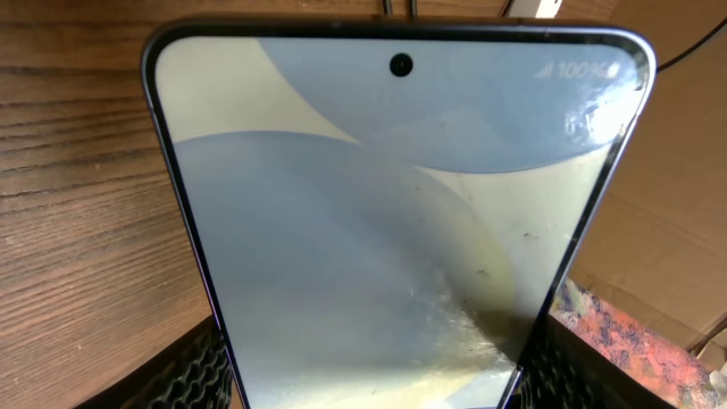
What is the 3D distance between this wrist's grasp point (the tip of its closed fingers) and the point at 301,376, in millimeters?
19

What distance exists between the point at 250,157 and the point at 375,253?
0.030 metres

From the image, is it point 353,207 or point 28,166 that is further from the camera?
point 28,166

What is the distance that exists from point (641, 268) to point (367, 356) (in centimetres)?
85.9

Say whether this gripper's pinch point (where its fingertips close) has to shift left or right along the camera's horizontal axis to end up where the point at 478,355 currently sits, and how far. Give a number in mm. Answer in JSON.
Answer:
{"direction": "right", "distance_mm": 29}

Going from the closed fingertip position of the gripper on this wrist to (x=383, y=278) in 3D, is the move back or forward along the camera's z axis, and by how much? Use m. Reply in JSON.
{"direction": "back", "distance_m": 0.017}

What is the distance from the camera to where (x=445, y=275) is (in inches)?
3.04

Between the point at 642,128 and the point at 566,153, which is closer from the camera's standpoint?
the point at 566,153

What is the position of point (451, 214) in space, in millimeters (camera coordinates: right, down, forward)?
(16, 2, 69)

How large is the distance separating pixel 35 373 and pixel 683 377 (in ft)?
3.406

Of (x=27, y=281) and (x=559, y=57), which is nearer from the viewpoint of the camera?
(x=559, y=57)

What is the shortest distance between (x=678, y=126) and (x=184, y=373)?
82.6cm

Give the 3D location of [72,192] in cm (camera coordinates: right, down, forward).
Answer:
(-10.5, -0.5, 13.0)

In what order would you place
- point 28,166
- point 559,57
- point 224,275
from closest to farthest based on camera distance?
point 559,57
point 224,275
point 28,166

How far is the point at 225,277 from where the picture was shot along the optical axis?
0.077 metres

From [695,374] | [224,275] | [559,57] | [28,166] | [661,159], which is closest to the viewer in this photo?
[559,57]

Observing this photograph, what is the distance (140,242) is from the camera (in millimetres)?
163

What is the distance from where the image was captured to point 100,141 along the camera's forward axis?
129mm

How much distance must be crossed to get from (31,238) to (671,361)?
1034mm

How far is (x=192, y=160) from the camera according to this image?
63mm

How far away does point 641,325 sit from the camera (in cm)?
77.2

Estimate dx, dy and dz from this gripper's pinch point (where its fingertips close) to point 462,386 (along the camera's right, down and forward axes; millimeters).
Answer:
(27, 14, 2)

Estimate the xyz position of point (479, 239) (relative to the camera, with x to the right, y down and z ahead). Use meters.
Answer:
(0.022, 0.007, 0.072)

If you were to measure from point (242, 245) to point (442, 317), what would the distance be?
0.153 feet

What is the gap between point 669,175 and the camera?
66.3 cm

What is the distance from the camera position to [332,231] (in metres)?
0.071

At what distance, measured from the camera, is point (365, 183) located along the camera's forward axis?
0.066 metres
